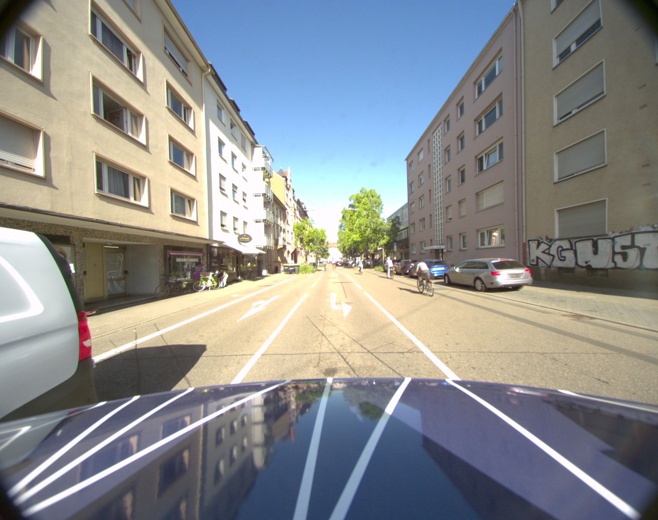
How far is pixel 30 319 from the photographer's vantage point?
1.52 meters

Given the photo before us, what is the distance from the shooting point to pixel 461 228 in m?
19.4

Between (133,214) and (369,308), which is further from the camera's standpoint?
(133,214)

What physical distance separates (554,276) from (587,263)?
64.6 inches

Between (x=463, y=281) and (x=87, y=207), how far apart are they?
15.6 meters

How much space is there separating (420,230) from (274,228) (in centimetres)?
1994

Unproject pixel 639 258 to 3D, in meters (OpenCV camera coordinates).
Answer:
(11.00, -0.16, 8.21)

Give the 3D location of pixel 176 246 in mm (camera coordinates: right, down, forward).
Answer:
(-8163, -855, 12299)

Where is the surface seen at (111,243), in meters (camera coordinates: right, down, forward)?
(-8.20, -0.71, 8.64)

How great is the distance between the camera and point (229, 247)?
55.2ft

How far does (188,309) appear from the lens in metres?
9.06

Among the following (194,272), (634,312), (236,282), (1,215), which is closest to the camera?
(1,215)

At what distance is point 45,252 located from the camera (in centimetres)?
659

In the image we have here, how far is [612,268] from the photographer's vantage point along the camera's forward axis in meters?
9.04

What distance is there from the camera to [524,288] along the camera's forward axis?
9339mm

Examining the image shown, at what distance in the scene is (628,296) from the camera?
827 cm

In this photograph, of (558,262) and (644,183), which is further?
(558,262)

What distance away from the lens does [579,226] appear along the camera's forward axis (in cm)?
1025

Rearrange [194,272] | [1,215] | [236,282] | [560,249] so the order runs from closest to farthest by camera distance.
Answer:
[1,215]
[560,249]
[194,272]
[236,282]

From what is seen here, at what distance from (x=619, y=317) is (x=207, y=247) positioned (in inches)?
719

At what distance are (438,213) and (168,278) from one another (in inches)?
929

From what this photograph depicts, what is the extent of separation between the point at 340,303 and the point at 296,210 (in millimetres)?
41311

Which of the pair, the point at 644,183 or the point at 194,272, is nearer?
the point at 644,183
